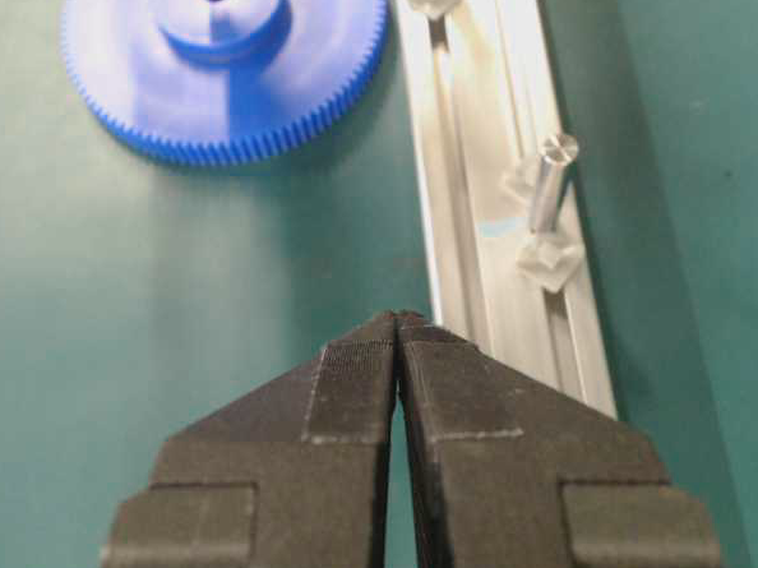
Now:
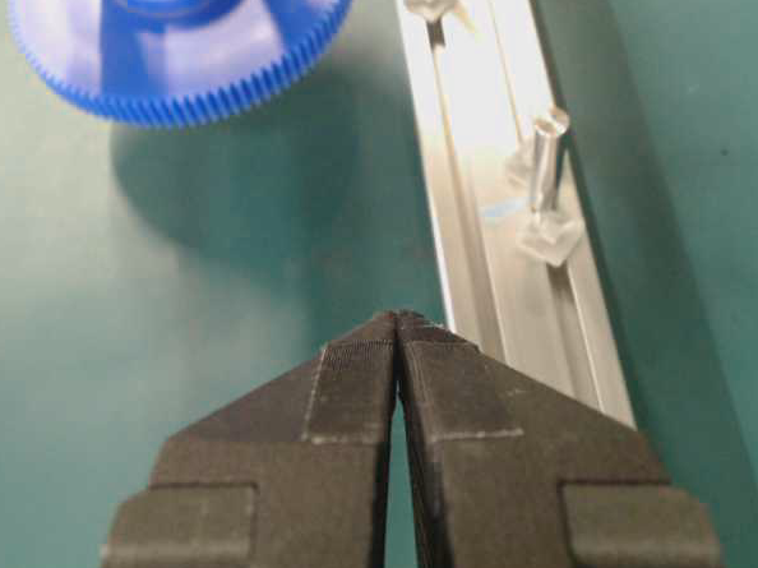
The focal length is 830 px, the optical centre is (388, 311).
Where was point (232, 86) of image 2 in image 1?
moved
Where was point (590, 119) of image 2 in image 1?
[592, 130]
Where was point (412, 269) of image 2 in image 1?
[403, 281]
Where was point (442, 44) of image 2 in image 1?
[444, 45]
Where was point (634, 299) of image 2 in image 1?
[629, 323]
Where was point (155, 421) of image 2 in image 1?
[132, 428]
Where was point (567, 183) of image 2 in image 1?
[569, 204]
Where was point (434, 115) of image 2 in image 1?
[432, 120]
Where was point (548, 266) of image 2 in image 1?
[544, 291]
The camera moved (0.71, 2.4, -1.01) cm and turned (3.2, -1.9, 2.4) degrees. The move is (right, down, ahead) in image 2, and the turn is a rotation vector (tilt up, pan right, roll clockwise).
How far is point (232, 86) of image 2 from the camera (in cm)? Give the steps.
Same point in image 1: it moved, so can't triangulate
Depth by eye ≈ 31.3 cm
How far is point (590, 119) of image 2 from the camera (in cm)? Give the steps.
Same point in image 1: (592, 130)
Lens distortion: small
Corrected for the turn = (592, 130) rotated by (-3.2, 1.9, -2.4) degrees = (612, 168)
Disparity in y = 168 - 119 = 49 px
Pixels from centre = 168 - 311 = -143 px
Depth = (focal length × move down - pixels from centre × move ahead) / disparity = (830 × 2.4 - (-143) × (-1.01)) / 49 = (1992 - 144.43) / 49 = 1847.57 / 49 = 37.7 cm
